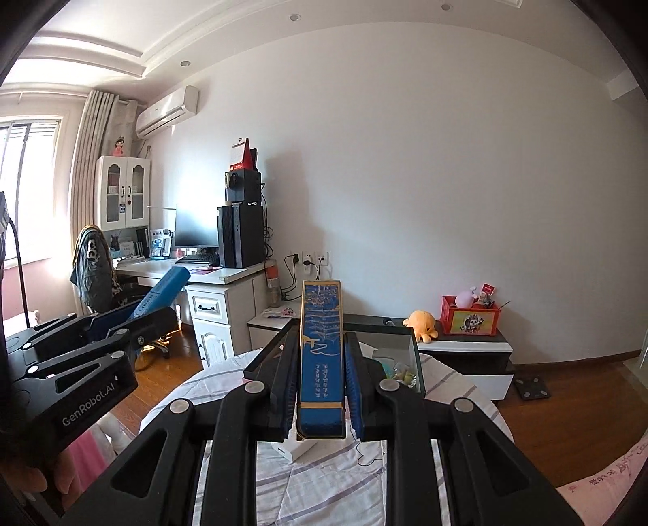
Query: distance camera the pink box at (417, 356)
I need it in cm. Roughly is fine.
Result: Approximately 40cm.
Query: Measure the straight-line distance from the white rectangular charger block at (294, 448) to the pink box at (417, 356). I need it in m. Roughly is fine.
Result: Close to 0.26m.
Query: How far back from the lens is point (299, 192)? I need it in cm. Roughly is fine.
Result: The depth is 153cm.
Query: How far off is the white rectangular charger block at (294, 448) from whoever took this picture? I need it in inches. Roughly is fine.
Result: 10in, roughly.
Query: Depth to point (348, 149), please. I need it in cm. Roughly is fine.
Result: Looks like 139cm.
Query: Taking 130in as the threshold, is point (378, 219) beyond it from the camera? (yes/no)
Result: no
